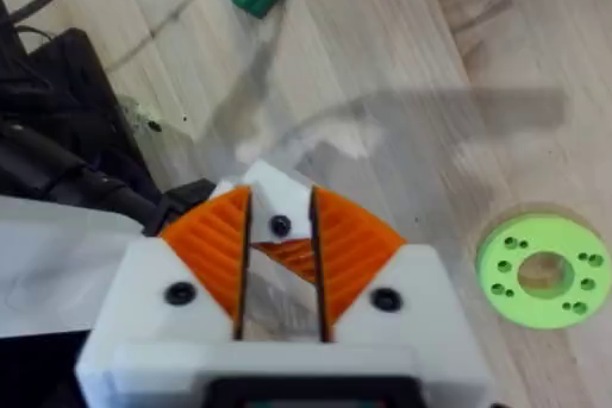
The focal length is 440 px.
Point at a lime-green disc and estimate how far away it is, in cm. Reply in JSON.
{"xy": [532, 237], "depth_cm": 32.5}
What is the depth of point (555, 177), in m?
0.332
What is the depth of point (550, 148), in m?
0.330
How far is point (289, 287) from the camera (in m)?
0.402
